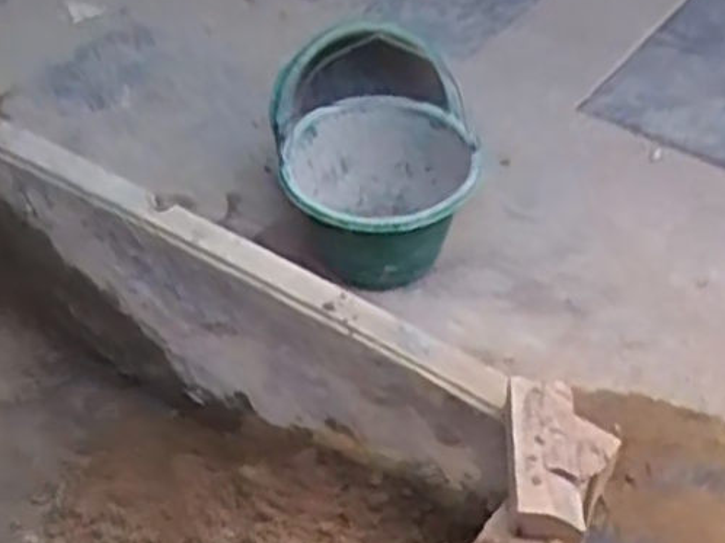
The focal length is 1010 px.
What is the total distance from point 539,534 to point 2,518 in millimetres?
658

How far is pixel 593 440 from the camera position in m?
0.822

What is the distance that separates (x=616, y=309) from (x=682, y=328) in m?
0.089

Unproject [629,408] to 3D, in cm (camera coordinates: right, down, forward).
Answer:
(33.0, 16.9, 122.8)

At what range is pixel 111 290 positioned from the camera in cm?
117.4

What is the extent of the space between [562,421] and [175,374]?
529mm

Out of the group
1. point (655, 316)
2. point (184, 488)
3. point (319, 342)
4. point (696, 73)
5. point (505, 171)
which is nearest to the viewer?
point (319, 342)

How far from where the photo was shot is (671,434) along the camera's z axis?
1.197 metres

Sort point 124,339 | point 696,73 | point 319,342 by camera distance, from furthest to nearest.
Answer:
point 696,73 > point 124,339 > point 319,342

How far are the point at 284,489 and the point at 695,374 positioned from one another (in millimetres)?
564

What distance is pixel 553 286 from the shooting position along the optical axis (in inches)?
54.45

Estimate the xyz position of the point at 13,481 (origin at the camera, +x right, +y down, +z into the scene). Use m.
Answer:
(-0.397, 0.239, 1.160)

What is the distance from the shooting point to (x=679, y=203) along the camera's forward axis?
1479 millimetres

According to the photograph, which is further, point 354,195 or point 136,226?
point 354,195

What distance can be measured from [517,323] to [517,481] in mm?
591

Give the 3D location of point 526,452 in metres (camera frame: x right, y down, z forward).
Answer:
(0.128, 0.141, 0.777)

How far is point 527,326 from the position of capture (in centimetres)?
132.7

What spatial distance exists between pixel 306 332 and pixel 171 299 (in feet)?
0.617

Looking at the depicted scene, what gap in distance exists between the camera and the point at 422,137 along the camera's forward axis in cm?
147.5

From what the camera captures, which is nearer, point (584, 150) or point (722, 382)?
point (722, 382)

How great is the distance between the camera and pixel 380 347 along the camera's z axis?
3.010 ft

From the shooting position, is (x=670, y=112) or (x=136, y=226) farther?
(x=670, y=112)

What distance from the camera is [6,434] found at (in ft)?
4.040
